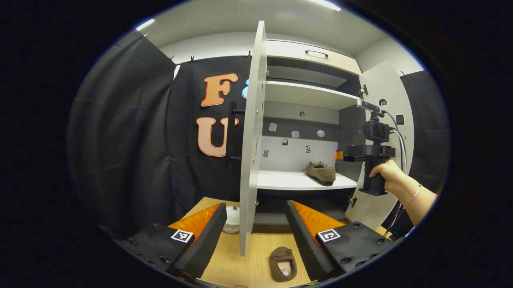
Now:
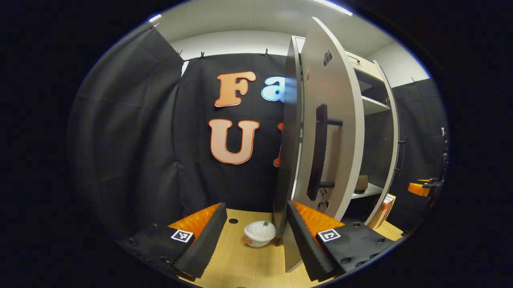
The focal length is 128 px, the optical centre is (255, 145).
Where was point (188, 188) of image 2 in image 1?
[180, 177]
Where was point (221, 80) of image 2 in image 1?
[207, 82]
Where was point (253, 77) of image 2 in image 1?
[235, 78]
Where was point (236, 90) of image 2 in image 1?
[220, 91]
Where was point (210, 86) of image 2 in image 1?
[198, 87]
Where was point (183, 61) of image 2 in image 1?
[175, 65]
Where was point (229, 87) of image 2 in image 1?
[214, 88]
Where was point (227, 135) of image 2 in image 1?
[211, 131]
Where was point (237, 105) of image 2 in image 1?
[220, 104]
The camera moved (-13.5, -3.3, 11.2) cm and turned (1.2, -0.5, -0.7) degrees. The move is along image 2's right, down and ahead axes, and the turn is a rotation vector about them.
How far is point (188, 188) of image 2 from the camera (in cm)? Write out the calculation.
In image 1: (180, 177)
Lens distortion: too large to triangulate
Estimated depth ≈ 76.7 cm
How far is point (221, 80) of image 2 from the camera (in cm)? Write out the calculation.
In image 1: (207, 82)
Lens distortion: too large to triangulate
Estimated depth ≈ 77.8 cm
